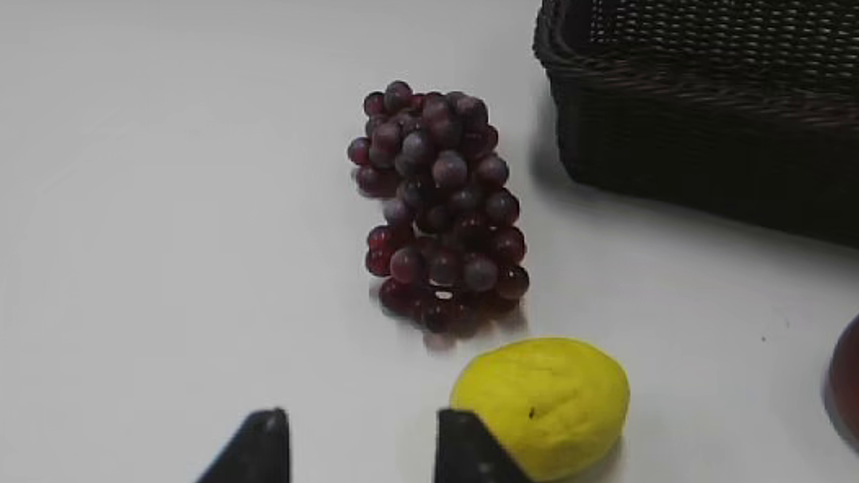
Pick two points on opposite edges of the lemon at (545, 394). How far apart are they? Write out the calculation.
Real span ≈ 6.4 cm
Edge pixels: (495, 349), (612, 453)
Apparent span = sqrt((612 - 495)^2 + (453 - 349)^2) = 157 px
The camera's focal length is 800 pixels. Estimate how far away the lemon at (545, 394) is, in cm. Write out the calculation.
Depth = focal length * real span / apparent span = 800 * 6.4 / 157 = 32.6 cm
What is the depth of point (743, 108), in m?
0.387
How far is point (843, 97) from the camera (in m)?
0.523
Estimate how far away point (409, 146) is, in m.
0.419
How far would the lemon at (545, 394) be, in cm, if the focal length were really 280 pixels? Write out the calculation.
Depth = focal length * real span / apparent span = 280 * 6.4 / 157 = 11.4 cm
